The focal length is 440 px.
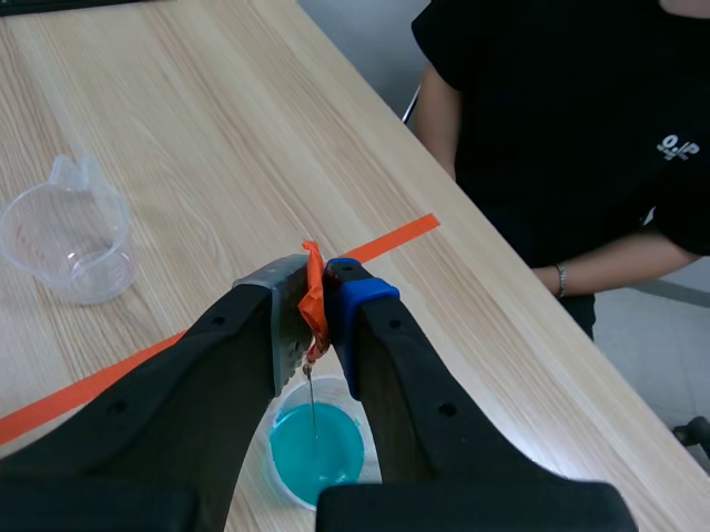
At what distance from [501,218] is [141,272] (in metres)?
0.515

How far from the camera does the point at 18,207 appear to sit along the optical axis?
349 millimetres

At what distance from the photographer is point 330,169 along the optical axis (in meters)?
0.548

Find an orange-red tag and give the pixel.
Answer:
[315,296]

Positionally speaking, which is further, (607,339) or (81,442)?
(607,339)

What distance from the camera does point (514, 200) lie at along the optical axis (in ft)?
2.160

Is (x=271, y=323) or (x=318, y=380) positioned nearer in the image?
(x=271, y=323)

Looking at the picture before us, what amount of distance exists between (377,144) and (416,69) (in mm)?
421

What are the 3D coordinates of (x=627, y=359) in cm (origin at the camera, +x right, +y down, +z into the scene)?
(85.2, 30.8, 137.9)

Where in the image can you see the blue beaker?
[317,449]

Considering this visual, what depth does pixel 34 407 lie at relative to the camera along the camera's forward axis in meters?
0.354

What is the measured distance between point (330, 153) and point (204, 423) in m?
0.513

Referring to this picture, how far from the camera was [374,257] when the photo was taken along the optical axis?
19.61 inches

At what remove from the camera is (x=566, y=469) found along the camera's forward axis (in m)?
0.430

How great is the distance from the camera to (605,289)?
698 mm

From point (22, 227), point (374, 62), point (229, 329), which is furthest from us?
point (374, 62)

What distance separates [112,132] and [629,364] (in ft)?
4.972

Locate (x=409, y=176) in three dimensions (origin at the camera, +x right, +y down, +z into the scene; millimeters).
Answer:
(63, -114, 571)

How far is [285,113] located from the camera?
578mm
